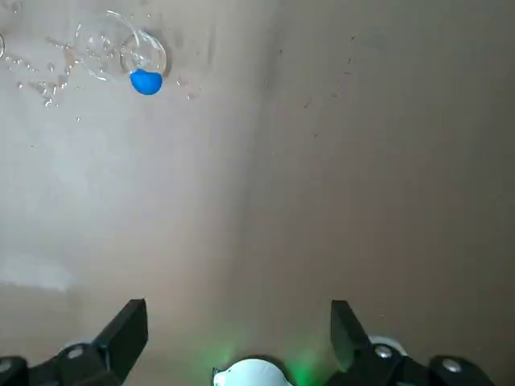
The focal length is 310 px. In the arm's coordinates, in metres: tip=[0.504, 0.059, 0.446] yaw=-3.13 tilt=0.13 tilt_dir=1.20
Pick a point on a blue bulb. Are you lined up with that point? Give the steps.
Blue bulb: at (147, 84)
Going straight down, the gripper lands at: (266, 167)
Offset right in the picture ≈ -0.133 m
Offset up in the picture ≈ 0.131 m
Picture right, in the arm's axes = (cos(yaw), sin(yaw)) = (cos(-3.13), sin(-3.13)) = (-1.000, -0.012)
Picture up, in the arm's axes = (-sin(yaw), cos(yaw)) = (0.012, -1.000)
Move = offset right × picture right + offset up × picture up = -0.133 × (-1.000, -0.012) + 0.131 × (0.012, -1.000) = (0.135, -0.129) m
New position = tip + move = (0.504, 0.059) + (0.135, -0.129) = (0.639, -0.070) m
Distance to move = √(0.135² + (-0.129)²) = 0.187 m
Lined up (within 0.02 m)? 0.187 ≥ 0.02, so no
